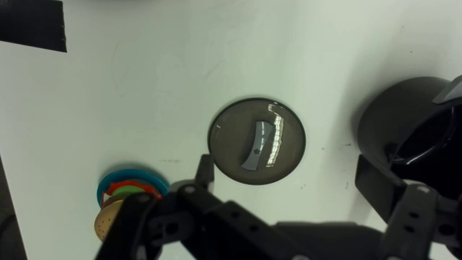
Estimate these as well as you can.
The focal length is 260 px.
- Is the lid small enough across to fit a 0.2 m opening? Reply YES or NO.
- YES
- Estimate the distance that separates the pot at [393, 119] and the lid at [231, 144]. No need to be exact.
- approximately 0.17 m
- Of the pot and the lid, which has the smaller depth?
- the pot
